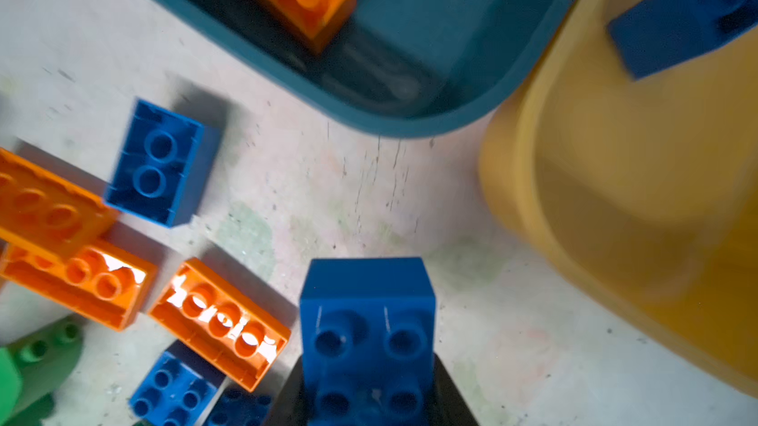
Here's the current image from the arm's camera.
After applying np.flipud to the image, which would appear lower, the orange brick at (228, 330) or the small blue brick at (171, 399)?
the orange brick

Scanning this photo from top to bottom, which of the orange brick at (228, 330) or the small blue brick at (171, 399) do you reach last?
the small blue brick

